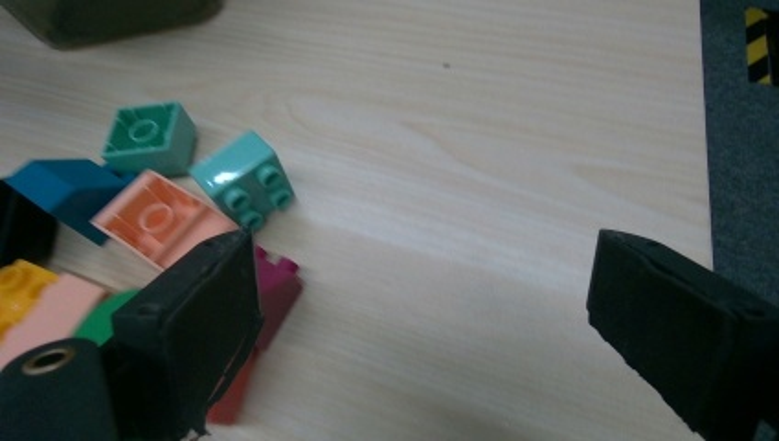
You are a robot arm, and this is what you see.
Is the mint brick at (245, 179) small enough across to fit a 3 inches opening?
Yes.

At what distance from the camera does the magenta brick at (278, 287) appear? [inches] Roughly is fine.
6 inches.

